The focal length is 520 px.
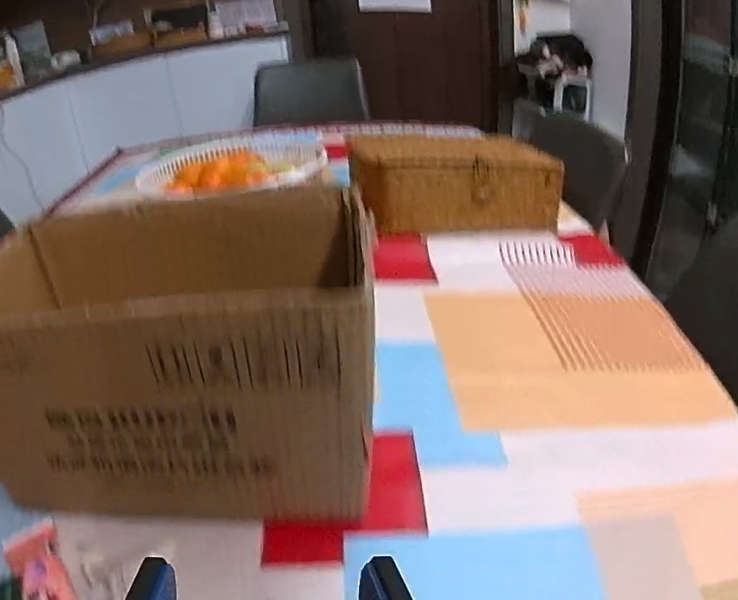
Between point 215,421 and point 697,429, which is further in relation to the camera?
point 697,429

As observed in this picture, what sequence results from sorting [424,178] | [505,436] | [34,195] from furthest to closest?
[34,195] > [424,178] > [505,436]

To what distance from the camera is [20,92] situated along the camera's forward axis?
142.4 cm

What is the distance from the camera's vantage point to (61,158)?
1725 millimetres

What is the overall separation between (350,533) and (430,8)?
249.3 centimetres

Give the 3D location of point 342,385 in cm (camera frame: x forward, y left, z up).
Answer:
(22.0, 1.1, -3.6)

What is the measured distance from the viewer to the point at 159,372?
0.213m

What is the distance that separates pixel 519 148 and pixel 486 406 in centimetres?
43.8

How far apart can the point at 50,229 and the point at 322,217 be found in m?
0.192

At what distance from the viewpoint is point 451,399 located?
0.377 m

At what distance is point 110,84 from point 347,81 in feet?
3.067

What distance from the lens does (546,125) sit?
3.189 ft

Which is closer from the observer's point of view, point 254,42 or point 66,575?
point 66,575

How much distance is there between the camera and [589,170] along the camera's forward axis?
787mm

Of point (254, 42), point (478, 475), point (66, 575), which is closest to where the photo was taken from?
point (66, 575)

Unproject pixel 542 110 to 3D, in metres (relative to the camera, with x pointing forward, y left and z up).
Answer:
(2.068, -0.765, 0.843)

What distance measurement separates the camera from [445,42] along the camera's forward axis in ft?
7.524

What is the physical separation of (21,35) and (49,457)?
98.63 inches

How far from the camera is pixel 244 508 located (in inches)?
10.49

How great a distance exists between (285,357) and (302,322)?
1.9cm

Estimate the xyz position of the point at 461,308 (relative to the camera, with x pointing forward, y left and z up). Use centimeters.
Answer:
(48.9, -8.7, -0.5)

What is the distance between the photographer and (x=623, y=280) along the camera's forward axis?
0.560 meters

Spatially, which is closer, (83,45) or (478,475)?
(478,475)
